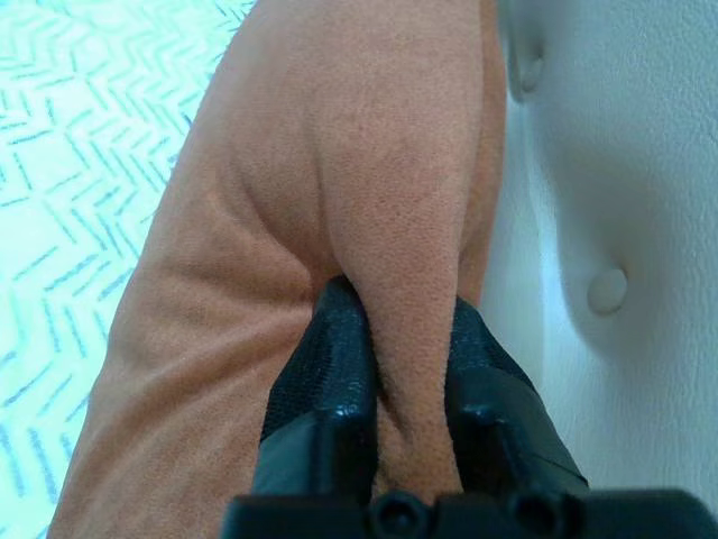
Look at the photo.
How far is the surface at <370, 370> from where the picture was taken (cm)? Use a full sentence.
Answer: The range from the camera to the surface at <370, 370> is 6 centimeters.
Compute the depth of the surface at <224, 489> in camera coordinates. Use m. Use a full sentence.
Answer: The surface at <224, 489> sits 0.09 meters from the camera.
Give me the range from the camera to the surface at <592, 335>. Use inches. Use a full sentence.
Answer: The camera sees the surface at <592, 335> at a depth of 8 inches.
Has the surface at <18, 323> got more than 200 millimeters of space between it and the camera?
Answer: yes
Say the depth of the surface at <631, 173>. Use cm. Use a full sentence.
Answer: The surface at <631, 173> sits 20 centimeters from the camera.
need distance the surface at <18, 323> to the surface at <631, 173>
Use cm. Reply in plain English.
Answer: Straight-line distance, the surface at <18, 323> to the surface at <631, 173>: 33 centimeters.
